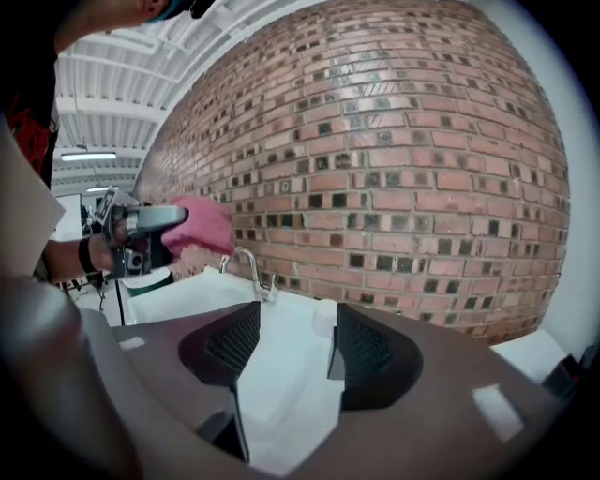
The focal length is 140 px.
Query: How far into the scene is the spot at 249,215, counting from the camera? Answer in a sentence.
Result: I'd estimate 58.0 cm.
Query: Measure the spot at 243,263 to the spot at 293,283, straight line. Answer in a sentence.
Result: I'd say 27.7 cm.
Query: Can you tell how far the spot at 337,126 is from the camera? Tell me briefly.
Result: Looks like 37.2 cm.
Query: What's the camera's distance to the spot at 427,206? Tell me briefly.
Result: Roughly 30.3 cm.
